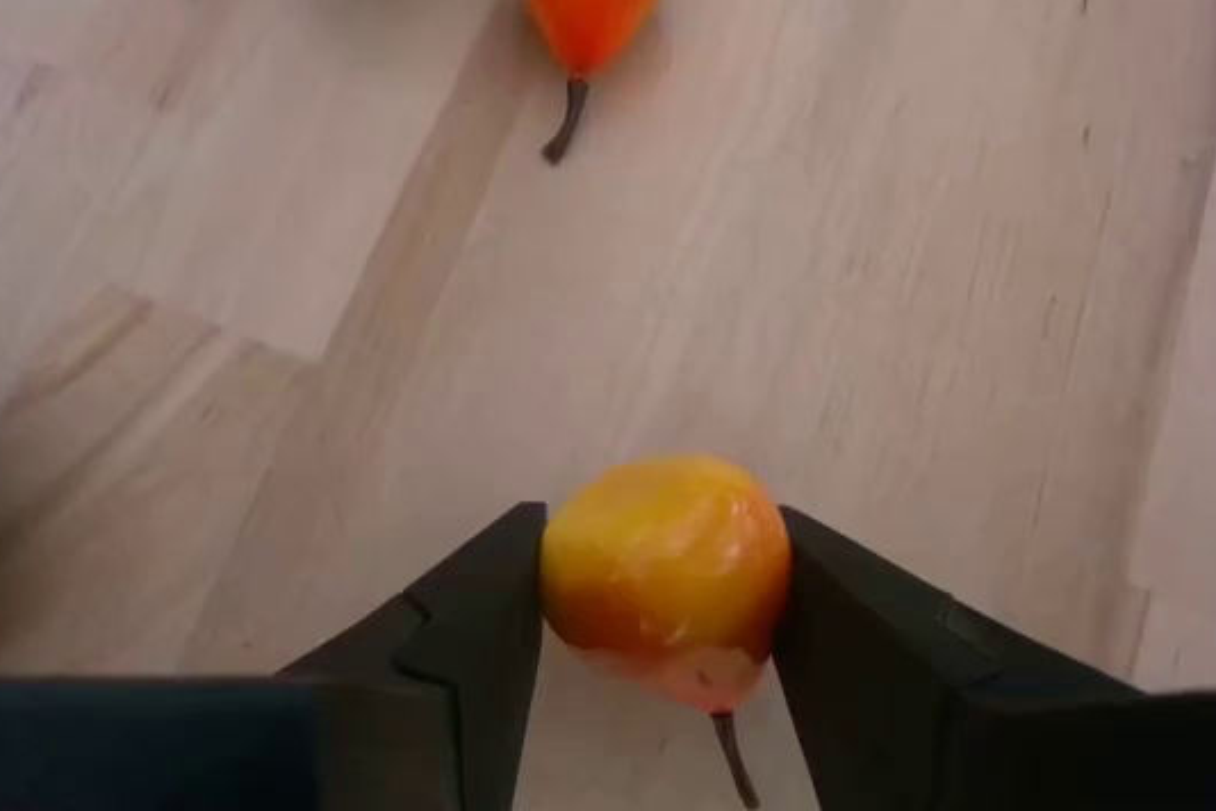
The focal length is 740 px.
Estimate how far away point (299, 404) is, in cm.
12.4
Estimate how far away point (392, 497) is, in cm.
12.1
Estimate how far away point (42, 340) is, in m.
0.126
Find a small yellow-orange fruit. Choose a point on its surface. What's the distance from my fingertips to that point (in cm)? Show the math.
Where the fingertips would meet: pixel (669, 534), depth ≈ 10.9 cm
Small yellow-orange fruit: pixel (668, 577), depth ≈ 8.2 cm
Ahead = object depth - fingertip depth = 8.2 - 10.9 = -2.7 cm
Right of the fingertips ≈ -0.3 cm
Down from the fingertips ≈ 0.0 cm
Total distance = √(ahead² + right² + down²) = √((-2.7)² + (-0.3)² + 0.0²) = 2.7 cm
